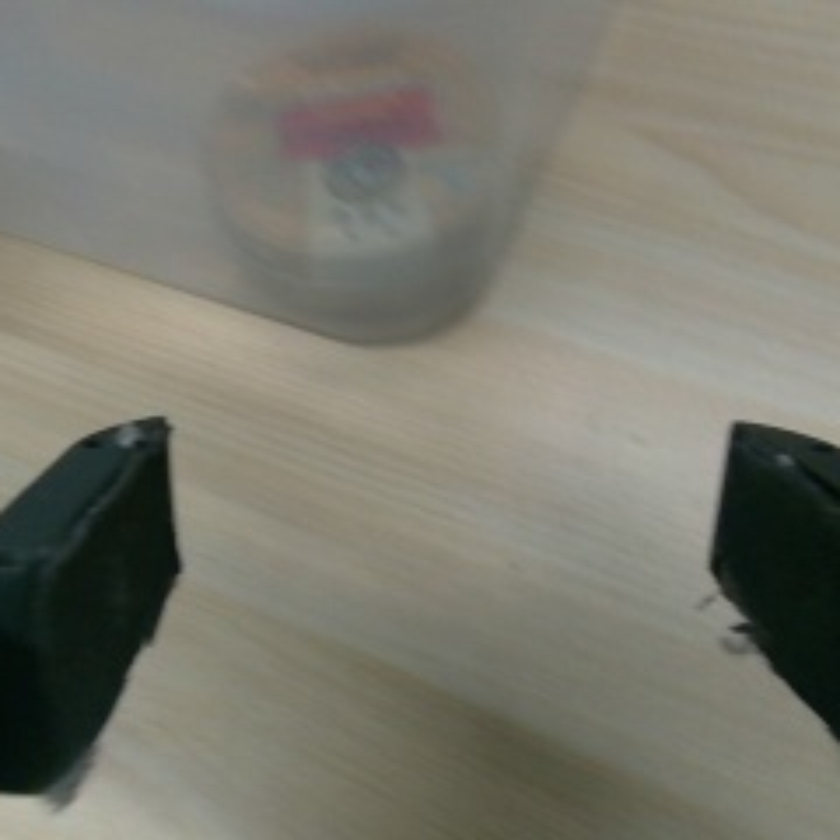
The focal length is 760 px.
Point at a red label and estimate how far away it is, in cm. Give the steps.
Pixel: (386, 117)
Edges: (281, 135), (433, 114)
Size in pixels = √((433 − 281)² + (135 − 114)²) = 153 px
True size ≈ 3.6 cm
Distance = focal length × true size / size in pixels = 760 × 3.6 / 153 = 17.9 cm
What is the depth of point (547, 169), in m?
0.203
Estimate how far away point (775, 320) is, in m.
0.176
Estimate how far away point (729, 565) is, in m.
0.092
